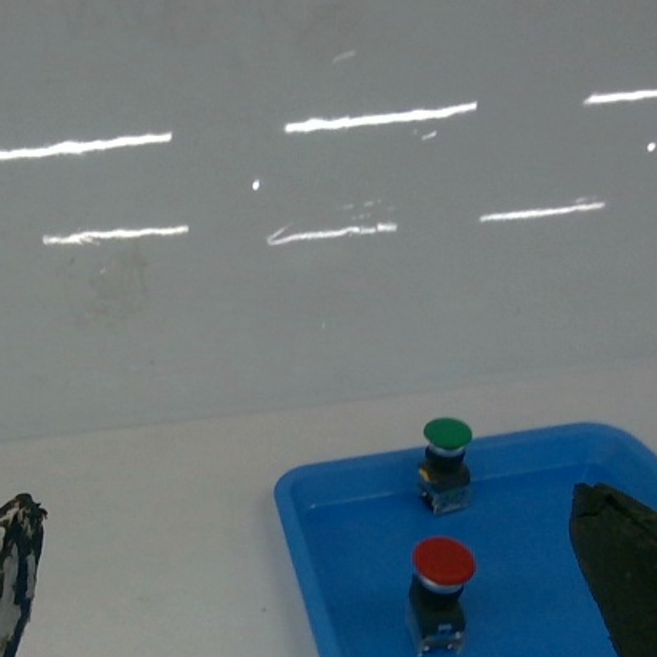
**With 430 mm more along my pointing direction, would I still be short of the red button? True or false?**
false

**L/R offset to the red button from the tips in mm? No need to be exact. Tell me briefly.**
Estimate: 110 mm to the right.

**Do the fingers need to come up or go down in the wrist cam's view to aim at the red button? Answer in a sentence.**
Camera frame says down.

